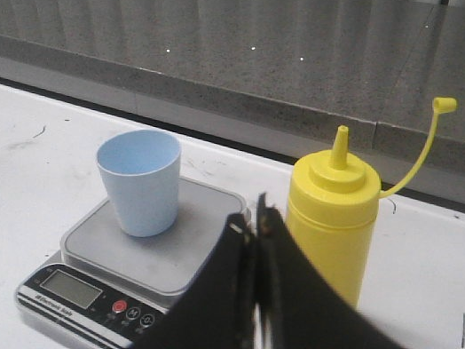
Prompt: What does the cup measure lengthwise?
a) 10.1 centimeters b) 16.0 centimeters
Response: a) 10.1 centimeters

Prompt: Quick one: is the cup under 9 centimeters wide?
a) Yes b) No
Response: a) Yes

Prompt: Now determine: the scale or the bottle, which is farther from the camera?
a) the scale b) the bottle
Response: a) the scale

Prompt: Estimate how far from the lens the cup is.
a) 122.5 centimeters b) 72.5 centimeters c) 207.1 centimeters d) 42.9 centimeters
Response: d) 42.9 centimeters

